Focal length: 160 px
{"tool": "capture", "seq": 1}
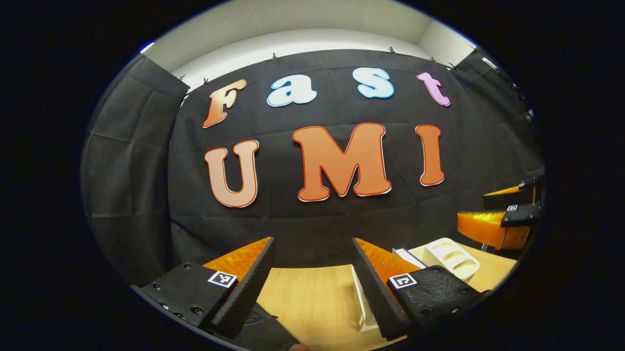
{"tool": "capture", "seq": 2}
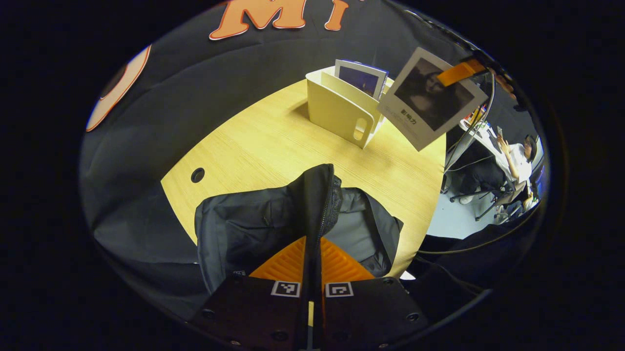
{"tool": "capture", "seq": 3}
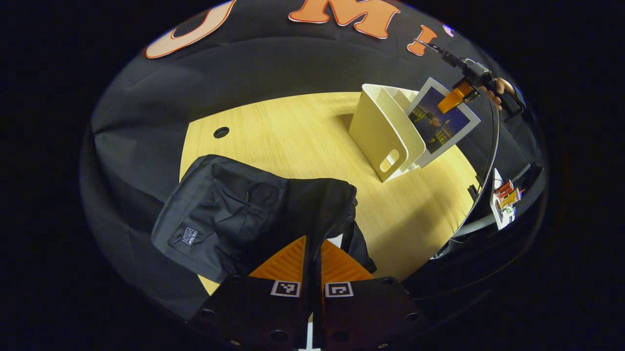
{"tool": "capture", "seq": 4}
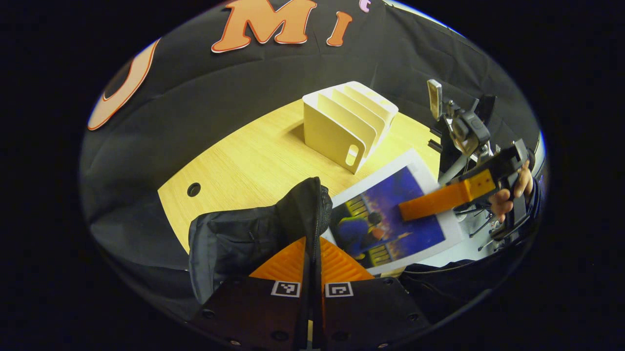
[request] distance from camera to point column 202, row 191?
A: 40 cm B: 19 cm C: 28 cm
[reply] A: 40 cm
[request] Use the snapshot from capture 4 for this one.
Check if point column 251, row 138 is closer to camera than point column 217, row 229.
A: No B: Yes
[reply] A: No
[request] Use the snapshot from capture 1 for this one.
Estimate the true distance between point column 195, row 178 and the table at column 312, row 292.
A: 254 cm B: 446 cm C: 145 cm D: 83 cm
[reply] D: 83 cm
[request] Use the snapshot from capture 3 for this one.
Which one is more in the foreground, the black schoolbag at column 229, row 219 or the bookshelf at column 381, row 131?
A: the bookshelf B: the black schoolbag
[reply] B: the black schoolbag
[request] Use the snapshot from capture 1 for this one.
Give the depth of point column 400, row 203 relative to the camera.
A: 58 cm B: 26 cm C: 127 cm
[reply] A: 58 cm
